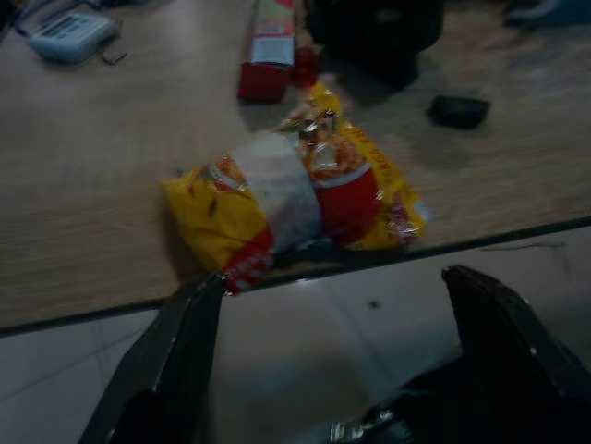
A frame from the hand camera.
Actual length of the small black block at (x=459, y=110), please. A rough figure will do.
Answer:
4 cm
